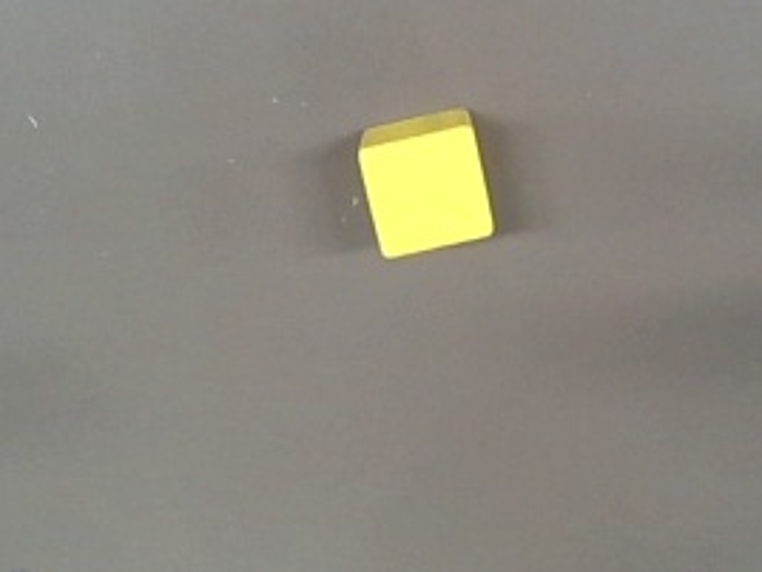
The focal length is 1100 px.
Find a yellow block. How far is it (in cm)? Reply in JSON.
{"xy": [422, 163], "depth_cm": 46.2}
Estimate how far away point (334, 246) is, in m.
0.522
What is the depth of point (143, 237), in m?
0.519
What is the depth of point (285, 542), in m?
0.562
